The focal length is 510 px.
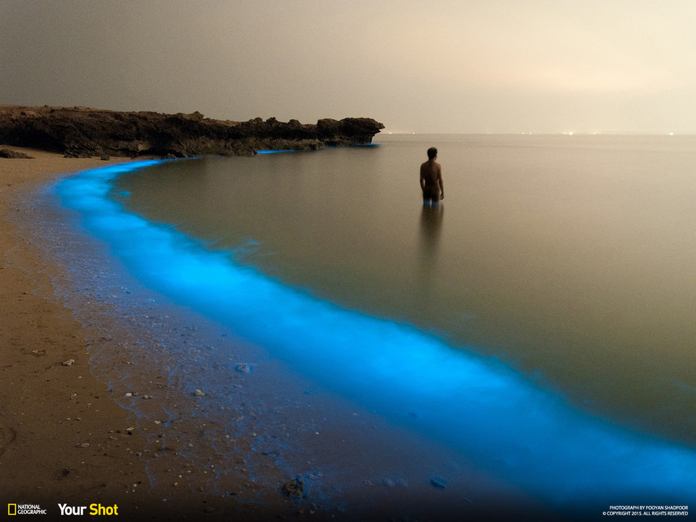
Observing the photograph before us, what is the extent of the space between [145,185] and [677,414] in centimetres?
1610

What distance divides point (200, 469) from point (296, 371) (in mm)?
1489

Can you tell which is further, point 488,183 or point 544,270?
point 488,183

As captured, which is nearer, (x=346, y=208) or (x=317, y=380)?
(x=317, y=380)

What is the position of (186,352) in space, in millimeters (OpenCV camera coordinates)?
(-1343, 763, 4230)

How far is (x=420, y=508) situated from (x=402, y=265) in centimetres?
484

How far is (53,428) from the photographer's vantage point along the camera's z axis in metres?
2.98

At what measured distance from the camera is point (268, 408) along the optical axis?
3428mm

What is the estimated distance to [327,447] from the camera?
9.93ft

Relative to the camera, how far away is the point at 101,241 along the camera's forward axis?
841 centimetres

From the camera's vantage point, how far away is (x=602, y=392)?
3.82m

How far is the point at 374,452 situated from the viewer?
9.90 ft

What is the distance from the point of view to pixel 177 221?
10.9m

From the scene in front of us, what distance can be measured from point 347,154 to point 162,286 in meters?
35.8

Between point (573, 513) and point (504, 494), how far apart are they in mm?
346

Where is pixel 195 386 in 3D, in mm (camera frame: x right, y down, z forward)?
(-1090, 898, 3629)

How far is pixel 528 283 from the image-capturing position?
6.41 meters

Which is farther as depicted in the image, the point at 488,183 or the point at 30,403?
the point at 488,183

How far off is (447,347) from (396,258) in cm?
310

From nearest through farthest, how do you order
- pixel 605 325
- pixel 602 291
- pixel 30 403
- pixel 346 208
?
1. pixel 30 403
2. pixel 605 325
3. pixel 602 291
4. pixel 346 208

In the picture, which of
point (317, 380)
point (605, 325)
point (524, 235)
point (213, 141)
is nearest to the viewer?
point (317, 380)

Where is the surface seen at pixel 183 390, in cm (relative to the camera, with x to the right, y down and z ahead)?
(-115, 91, 357)

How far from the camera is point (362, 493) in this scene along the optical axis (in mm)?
2652
